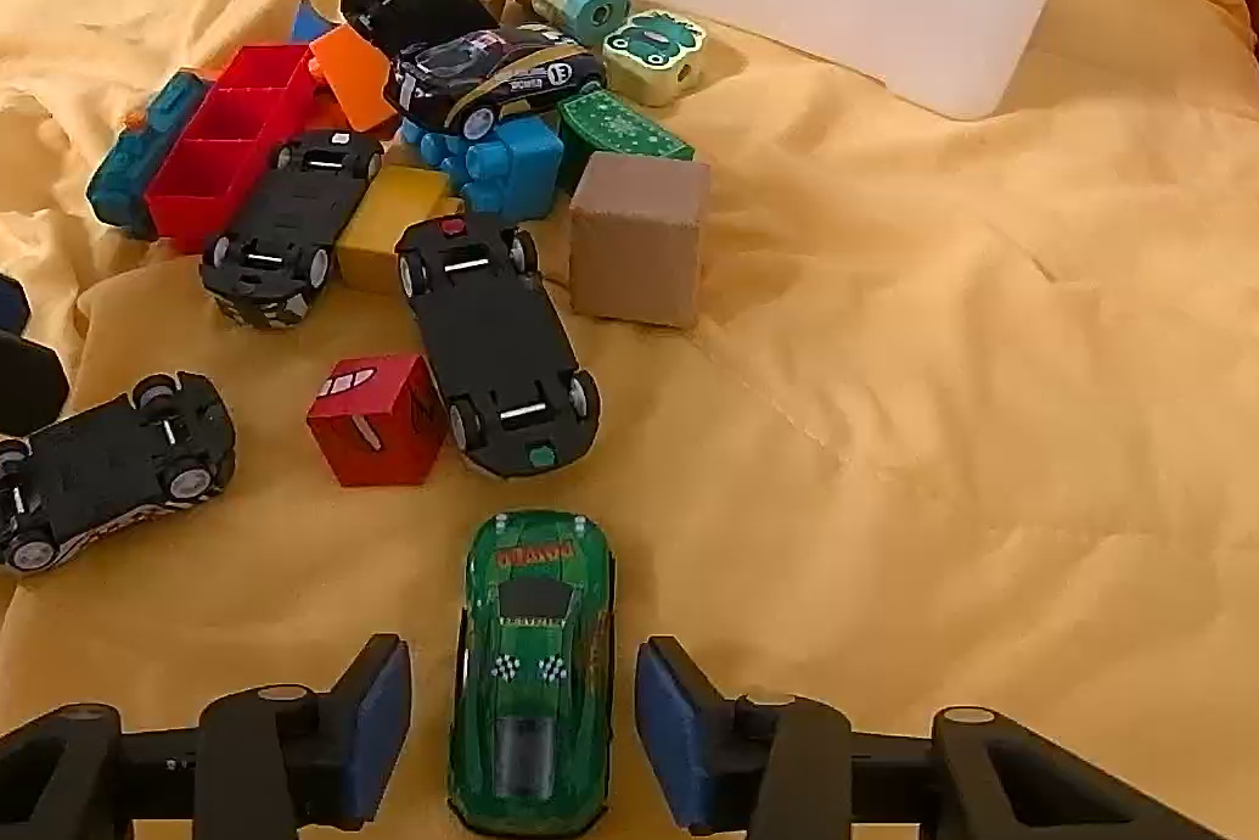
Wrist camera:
Grasp planning: width of the tan block seen at column 633, row 211 in cm?

Measured across, the tan block seen at column 633, row 211 comes to 2.9 centimetres.

How far into the scene is the tan block seen at column 633, row 211, counting from the camera in cm?

Along the camera's viewing axis, the tan block seen at column 633, row 211 is 19.4 centimetres out.

depth of the red block seen at column 376, row 414
Report lengths in cm.

The red block seen at column 376, row 414 appears at a camera distance of 17.6 centimetres.

